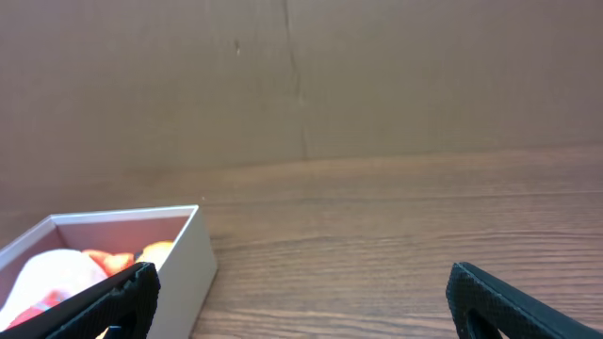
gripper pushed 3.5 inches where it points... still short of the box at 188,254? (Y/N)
Y
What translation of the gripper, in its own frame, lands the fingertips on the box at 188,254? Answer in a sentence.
The fingertips will meet the box at 188,254 after a gripper-frame move of 4.4 inches left, 5.4 inches down and 6.7 inches forward.
